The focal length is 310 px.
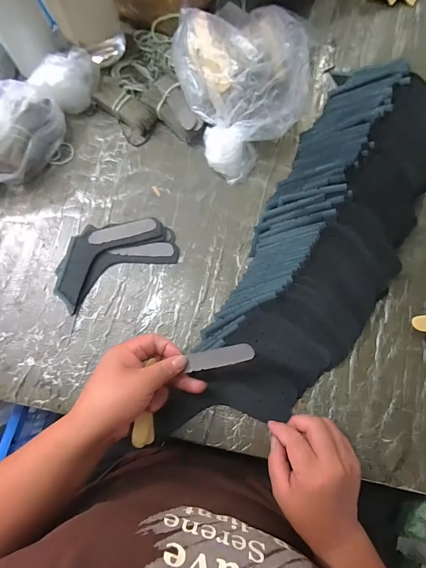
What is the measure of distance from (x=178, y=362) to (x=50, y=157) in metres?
0.336

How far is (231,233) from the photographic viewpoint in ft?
1.355

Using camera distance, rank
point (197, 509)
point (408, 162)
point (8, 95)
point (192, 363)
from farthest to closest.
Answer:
point (8, 95) > point (408, 162) > point (192, 363) > point (197, 509)

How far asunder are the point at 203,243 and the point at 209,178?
0.091m

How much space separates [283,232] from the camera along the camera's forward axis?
0.382m

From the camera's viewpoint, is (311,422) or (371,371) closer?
(311,422)

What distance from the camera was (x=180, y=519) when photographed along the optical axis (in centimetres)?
22.7

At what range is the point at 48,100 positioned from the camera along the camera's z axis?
44.9cm

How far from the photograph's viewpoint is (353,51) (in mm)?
478

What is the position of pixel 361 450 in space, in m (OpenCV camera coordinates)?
(0.168, 0.190, 0.309)

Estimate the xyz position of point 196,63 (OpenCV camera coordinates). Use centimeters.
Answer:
(-1.6, -25.7, 41.9)

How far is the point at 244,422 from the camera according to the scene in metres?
0.331

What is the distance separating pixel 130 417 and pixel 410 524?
41.1 cm

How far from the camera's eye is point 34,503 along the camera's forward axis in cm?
25.6

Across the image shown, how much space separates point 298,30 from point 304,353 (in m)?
0.402

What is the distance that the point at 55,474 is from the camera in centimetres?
26.1

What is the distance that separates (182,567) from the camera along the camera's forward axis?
188mm

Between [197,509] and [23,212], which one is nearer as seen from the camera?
[197,509]

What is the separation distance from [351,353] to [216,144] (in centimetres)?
31.0

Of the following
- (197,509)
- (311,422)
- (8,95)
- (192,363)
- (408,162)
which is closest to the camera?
(197,509)

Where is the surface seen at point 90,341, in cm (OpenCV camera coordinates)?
(-14.7, 7.6, 38.0)

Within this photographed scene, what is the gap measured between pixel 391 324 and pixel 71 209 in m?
0.434

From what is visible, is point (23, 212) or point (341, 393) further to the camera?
point (23, 212)
